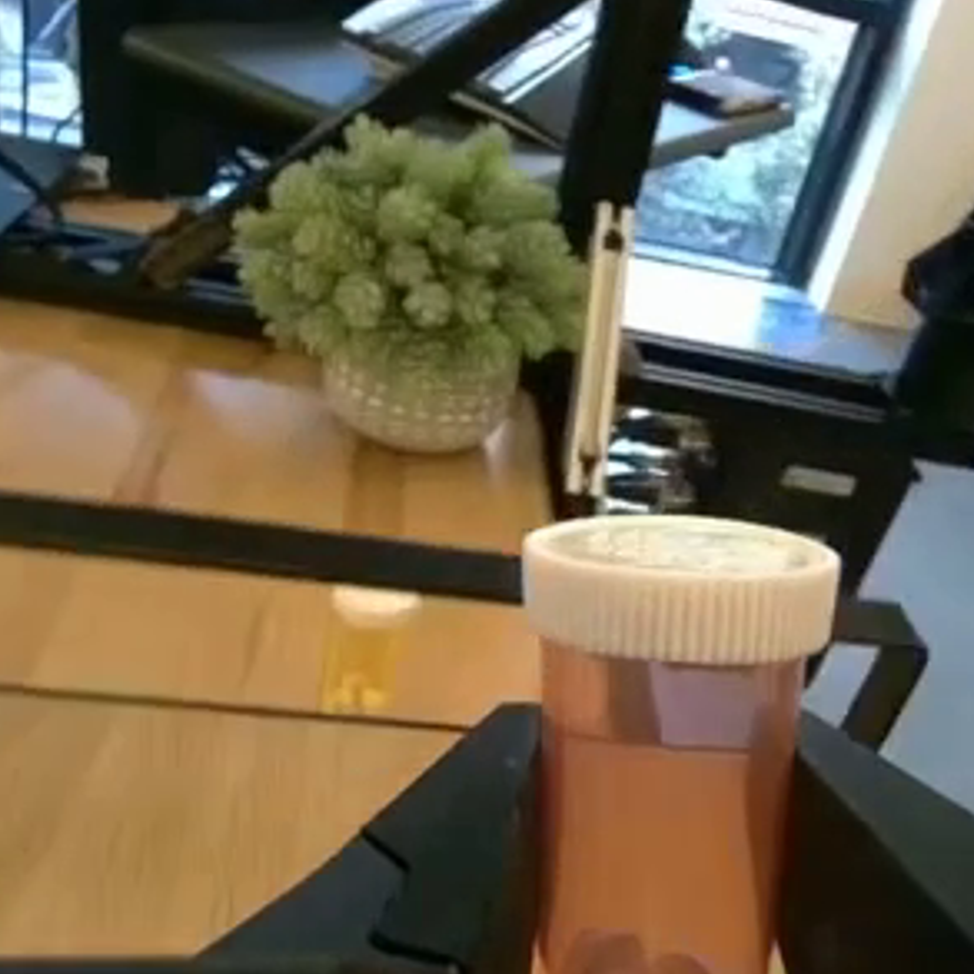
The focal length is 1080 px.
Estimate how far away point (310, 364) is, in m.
0.60
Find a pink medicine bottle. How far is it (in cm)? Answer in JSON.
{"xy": [676, 603], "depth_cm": 9.2}
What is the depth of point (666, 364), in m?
0.68
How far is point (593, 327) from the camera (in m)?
0.56
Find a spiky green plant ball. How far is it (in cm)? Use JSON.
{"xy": [410, 270], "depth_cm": 46.6}
